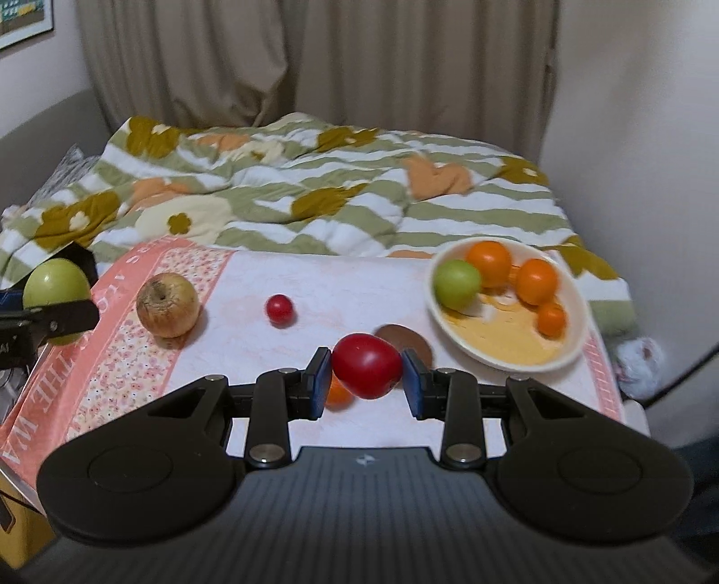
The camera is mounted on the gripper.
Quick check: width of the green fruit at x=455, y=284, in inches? 2.0 inches.
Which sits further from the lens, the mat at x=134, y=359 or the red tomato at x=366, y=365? The mat.
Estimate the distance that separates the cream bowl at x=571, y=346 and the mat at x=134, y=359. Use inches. 18.8 inches.
